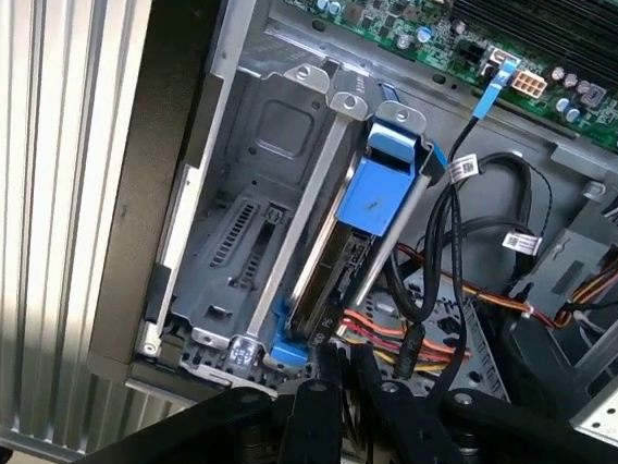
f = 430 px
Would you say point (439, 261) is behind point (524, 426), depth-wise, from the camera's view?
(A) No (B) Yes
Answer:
B
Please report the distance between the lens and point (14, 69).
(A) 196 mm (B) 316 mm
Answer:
B
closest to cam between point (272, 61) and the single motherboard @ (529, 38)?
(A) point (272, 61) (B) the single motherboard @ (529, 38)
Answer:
A
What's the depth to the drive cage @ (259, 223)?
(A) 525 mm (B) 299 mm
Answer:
B
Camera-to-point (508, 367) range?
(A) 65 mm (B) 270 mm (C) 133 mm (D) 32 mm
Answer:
B
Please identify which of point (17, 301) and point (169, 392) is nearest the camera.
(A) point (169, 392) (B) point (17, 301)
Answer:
A
